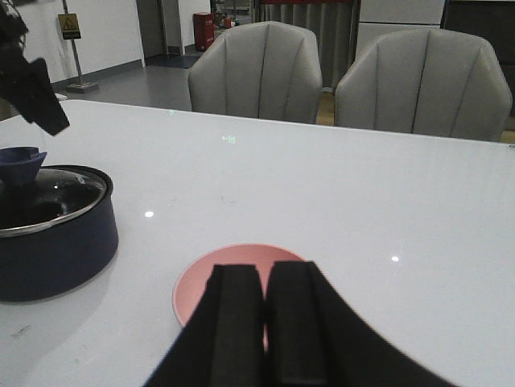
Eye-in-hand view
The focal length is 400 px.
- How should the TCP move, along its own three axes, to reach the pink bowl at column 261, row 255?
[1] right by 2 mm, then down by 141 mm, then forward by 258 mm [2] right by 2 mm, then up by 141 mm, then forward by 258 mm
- 1
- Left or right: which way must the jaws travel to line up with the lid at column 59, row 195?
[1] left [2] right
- 1
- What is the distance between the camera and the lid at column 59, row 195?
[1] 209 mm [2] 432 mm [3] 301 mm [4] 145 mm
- 2
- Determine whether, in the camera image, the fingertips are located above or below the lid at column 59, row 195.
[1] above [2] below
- 2
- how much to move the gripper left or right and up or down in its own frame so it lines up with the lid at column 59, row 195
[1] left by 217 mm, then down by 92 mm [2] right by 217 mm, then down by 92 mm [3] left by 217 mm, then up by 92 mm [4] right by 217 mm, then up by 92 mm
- 1
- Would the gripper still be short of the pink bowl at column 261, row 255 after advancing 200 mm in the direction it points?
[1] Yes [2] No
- 1
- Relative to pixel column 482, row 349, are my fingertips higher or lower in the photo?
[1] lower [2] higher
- 2
